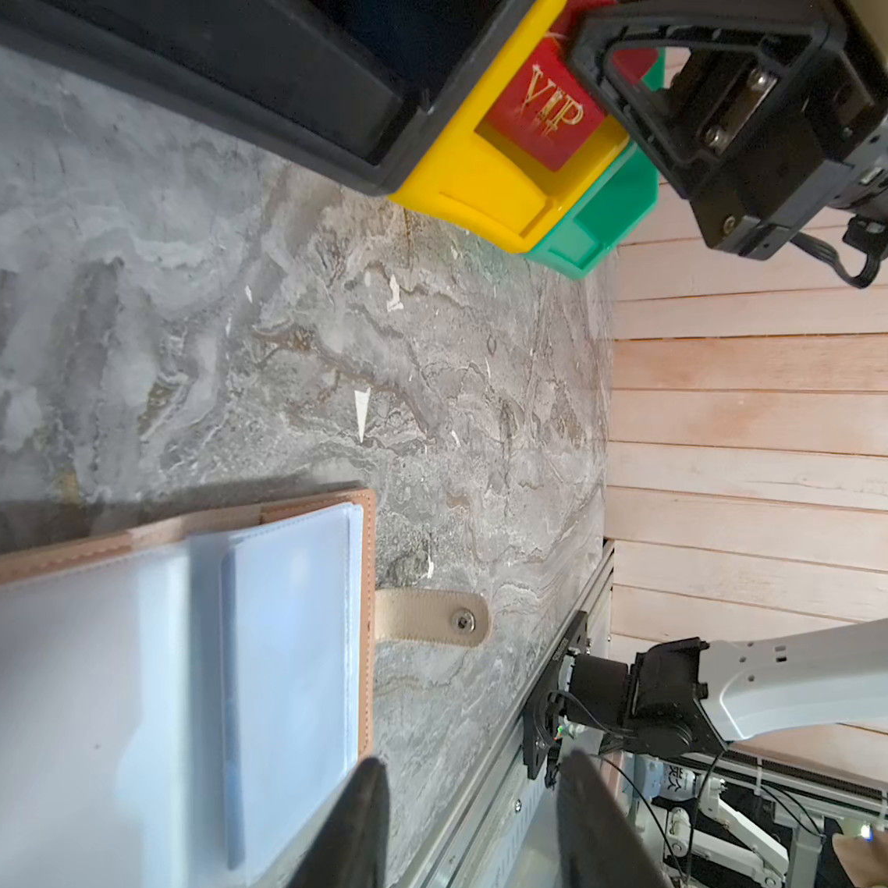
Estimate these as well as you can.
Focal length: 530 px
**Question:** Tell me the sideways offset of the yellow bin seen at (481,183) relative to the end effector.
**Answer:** right: 6 mm

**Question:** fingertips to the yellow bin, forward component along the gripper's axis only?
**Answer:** ~155 mm

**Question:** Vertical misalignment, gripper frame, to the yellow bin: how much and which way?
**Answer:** up: 93 mm

